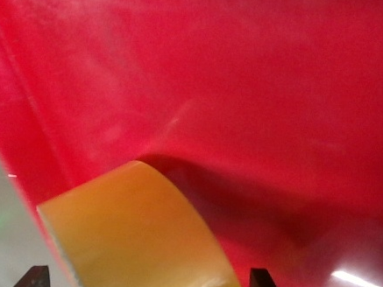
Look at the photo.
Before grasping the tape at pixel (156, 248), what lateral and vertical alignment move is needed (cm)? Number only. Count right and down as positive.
0.3, -2.8
